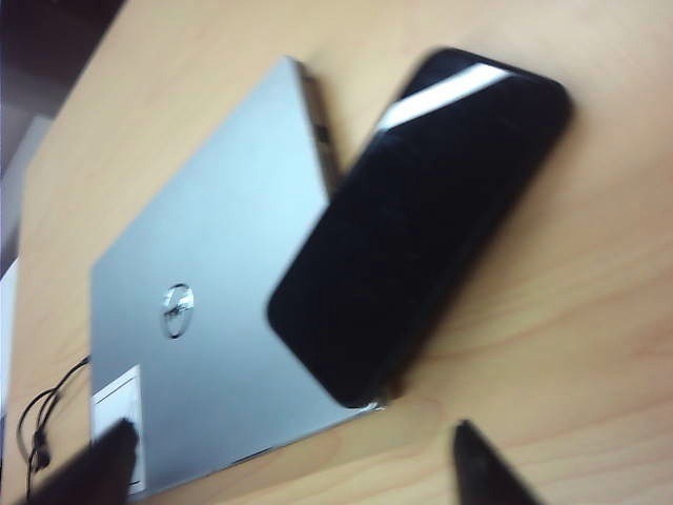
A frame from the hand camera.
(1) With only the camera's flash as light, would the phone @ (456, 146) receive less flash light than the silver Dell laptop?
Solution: no
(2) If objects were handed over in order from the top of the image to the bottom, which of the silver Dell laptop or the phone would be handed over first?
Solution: the phone
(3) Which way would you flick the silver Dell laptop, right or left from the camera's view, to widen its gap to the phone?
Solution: left
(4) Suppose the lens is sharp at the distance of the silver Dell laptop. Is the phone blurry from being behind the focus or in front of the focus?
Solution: in front of the focus
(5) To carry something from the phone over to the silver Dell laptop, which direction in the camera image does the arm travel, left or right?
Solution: left
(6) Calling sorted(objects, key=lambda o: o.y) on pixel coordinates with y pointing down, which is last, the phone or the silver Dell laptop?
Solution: the silver Dell laptop
